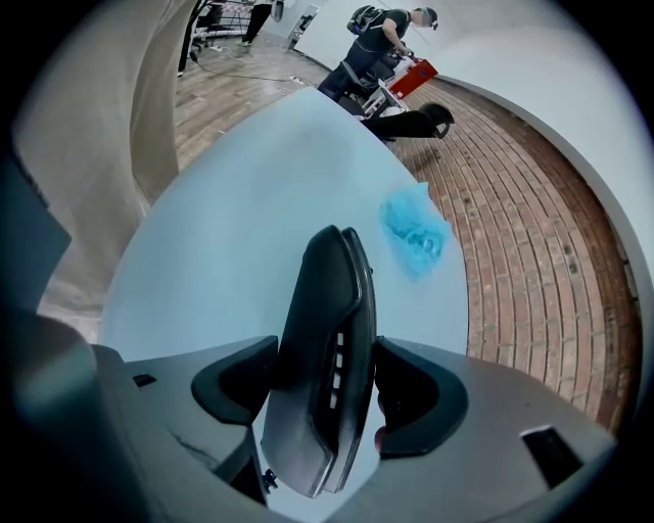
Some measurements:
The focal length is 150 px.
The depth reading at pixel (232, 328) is 0.089 m.
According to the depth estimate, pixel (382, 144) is 0.305 m from the camera.
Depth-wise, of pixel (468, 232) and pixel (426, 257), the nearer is pixel (426, 257).
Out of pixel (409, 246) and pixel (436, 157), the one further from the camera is pixel (436, 157).
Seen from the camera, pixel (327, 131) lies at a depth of 0.196 m.
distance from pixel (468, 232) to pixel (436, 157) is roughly 0.718 m
